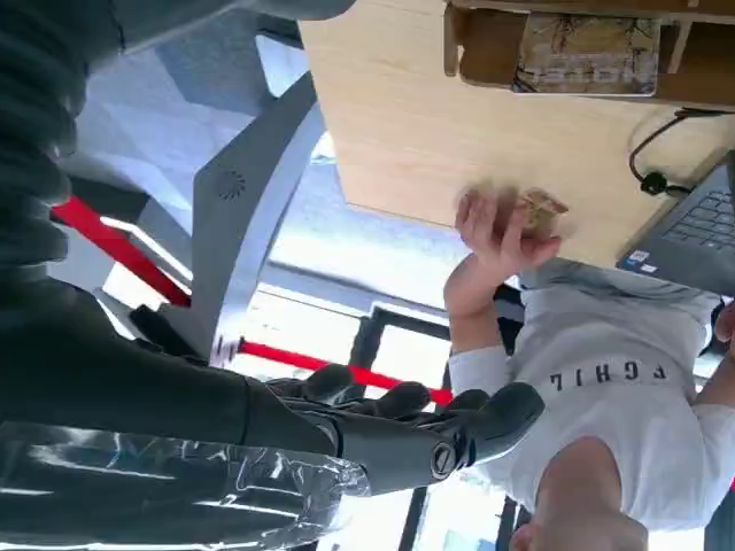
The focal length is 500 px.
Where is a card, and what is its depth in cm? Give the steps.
Pixel: (589, 54)
Endpoints: (518, 52), (658, 57)
Span in the image = sqrt((658 - 518)^2 + (57 - 52)^2) = 140 px
Real span ≈ 5.5 cm
Distance from the camera = focal length * real span / span in the image = 500 * 5.5 / 140 = 19.6 cm
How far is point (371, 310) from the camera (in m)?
3.514
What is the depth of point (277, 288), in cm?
360.9
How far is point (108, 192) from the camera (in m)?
3.174
